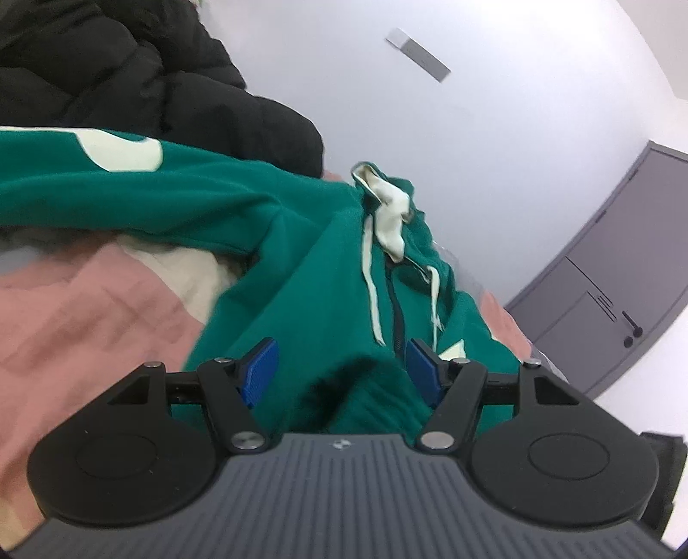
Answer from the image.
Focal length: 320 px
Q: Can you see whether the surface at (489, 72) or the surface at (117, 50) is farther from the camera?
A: the surface at (489, 72)
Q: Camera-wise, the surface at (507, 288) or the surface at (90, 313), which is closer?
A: the surface at (90, 313)
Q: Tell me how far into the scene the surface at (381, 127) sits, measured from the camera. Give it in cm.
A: around 147 centimetres
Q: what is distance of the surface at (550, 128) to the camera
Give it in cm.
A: around 142 centimetres
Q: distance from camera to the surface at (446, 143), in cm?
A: around 151 centimetres
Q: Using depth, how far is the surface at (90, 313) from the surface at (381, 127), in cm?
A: around 156 centimetres
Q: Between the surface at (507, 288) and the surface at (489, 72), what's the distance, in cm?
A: around 135 centimetres
